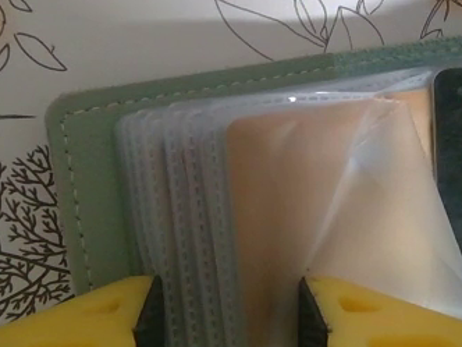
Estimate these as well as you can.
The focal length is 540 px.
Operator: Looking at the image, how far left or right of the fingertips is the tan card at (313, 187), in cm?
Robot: 1.4 centimetres right
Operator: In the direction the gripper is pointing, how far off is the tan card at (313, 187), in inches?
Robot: 0.3 inches
